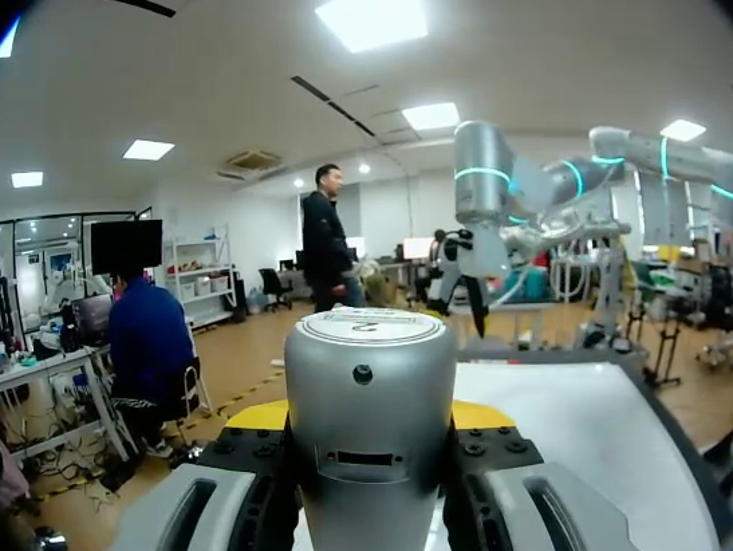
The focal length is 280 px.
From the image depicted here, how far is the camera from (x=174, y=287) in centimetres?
375.9

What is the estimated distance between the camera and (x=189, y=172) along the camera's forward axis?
3.721 metres

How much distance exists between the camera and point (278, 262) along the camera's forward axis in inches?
223.97

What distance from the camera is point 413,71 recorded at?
79.38 inches

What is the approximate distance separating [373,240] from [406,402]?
5.383 m

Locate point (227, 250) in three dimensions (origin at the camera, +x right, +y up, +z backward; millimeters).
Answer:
(-2517, 467, -4683)

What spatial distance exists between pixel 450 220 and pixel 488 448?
5.028m

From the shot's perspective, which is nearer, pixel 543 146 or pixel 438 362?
pixel 438 362

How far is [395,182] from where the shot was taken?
510.9 centimetres

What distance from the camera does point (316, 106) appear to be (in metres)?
2.567

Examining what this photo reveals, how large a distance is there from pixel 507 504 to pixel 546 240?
5.650ft

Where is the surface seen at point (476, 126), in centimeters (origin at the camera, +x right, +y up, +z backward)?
(19.4, 26.8, -43.1)

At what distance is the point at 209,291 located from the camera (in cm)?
428.3

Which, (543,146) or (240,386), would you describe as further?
(543,146)

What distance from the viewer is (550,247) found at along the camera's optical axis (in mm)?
1429

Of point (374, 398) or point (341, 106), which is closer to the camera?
point (374, 398)

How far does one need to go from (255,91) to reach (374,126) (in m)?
1.655
